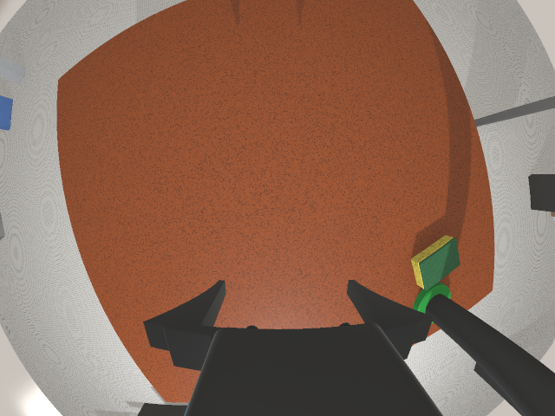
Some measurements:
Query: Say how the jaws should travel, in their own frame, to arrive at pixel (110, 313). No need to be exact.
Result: left: 346 mm, then down: 184 mm, then forward: 188 mm
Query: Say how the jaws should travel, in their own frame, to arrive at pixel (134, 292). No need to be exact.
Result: left: 264 mm, then down: 123 mm, then forward: 190 mm
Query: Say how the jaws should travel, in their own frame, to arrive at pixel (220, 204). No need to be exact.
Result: left: 87 mm, then up: 37 mm, then forward: 195 mm
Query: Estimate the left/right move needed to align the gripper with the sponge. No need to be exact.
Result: right: 268 mm
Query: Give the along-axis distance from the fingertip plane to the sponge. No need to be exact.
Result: 164 mm
